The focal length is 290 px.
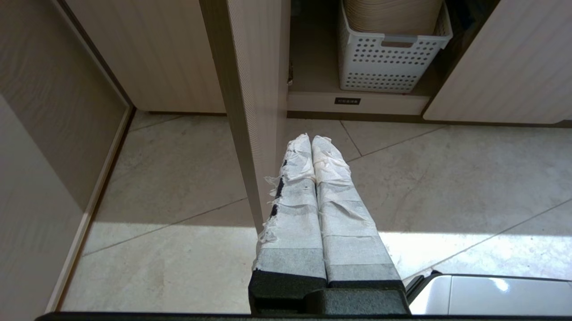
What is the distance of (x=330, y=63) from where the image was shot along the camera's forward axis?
90.0 centimetres

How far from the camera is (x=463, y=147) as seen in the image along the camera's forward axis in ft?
2.795

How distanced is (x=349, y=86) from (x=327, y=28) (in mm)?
286

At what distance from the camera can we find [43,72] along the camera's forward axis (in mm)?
572

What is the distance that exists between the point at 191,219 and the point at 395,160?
58.4 cm

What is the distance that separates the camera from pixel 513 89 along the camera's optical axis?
728 millimetres

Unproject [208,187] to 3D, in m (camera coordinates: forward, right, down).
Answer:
(0.777, -0.207, 0.062)

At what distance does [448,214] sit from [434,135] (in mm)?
253

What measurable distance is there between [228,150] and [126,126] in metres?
0.319

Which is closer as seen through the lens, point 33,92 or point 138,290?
point 33,92

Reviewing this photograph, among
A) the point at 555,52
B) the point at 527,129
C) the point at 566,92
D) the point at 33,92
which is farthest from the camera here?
the point at 527,129

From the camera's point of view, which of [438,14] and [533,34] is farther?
[438,14]

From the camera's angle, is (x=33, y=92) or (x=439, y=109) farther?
(x=439, y=109)

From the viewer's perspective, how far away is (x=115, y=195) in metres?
0.760

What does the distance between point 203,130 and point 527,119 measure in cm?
95.0

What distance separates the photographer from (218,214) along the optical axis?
2.437 ft

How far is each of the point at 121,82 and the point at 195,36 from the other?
11.04 inches

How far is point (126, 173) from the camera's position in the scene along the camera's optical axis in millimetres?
793

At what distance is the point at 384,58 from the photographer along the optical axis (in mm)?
742

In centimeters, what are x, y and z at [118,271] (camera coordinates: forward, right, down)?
(67.1, -38.9, 24.9)

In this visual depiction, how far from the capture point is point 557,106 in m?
0.777

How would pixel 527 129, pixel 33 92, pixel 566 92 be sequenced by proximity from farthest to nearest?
pixel 527 129 > pixel 566 92 > pixel 33 92

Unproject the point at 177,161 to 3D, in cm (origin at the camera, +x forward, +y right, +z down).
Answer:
(81.3, -30.2, -0.9)
